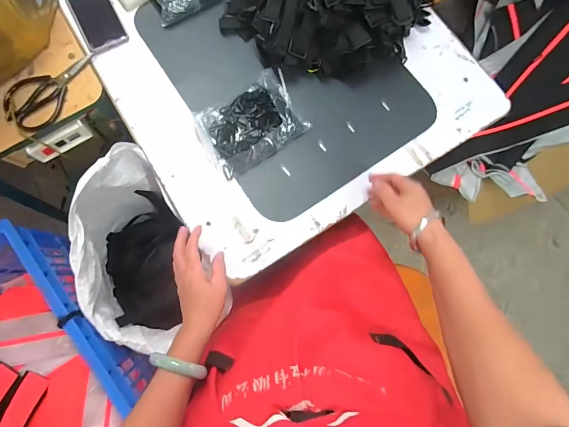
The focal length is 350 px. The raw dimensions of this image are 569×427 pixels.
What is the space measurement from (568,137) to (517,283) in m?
0.500

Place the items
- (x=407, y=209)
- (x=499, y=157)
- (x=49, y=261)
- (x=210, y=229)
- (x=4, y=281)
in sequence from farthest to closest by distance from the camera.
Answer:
(x=499, y=157) > (x=4, y=281) > (x=49, y=261) > (x=210, y=229) > (x=407, y=209)

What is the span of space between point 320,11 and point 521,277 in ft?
3.891

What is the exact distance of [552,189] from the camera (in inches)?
48.35

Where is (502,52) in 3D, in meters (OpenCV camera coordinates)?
(0.646, -0.489, 1.093)

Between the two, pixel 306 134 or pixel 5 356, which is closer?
pixel 306 134

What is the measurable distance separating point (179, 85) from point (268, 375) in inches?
19.45

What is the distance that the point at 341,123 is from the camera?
2.054ft

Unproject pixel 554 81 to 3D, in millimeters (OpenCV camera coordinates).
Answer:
(772, -389, 1078)

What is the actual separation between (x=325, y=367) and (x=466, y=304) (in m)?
0.163

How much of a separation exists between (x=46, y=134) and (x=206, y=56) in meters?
0.322

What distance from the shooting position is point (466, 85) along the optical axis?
0.654 meters

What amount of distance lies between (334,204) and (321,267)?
11.2 centimetres

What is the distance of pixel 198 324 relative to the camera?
1.521 ft

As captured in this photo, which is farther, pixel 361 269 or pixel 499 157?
pixel 499 157

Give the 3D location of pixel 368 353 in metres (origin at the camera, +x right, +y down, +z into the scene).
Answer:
(0.088, 0.150, 0.411)

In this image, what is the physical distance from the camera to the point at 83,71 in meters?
0.582

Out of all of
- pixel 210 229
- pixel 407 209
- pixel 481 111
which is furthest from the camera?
pixel 481 111

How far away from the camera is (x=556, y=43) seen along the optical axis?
1.061m

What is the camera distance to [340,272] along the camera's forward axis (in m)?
0.562

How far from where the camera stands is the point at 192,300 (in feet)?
1.547

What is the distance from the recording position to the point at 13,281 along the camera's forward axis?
34.53 inches

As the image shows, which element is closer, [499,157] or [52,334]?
[52,334]
